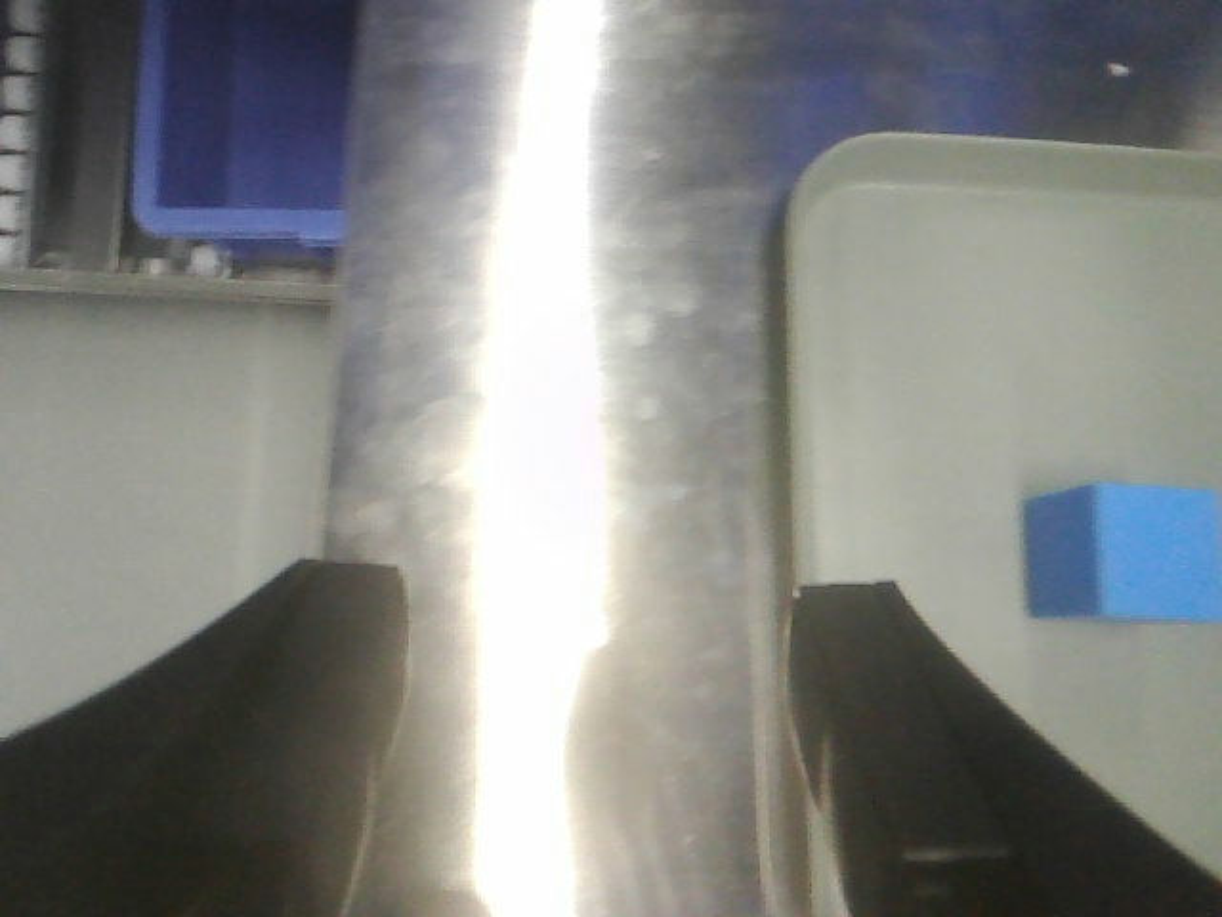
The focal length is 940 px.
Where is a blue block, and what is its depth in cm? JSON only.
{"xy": [1127, 553], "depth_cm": 24.6}
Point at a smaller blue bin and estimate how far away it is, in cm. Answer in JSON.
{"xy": [243, 77], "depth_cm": 81.5}
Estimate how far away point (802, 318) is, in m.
0.28
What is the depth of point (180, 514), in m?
1.00
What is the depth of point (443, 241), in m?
0.28
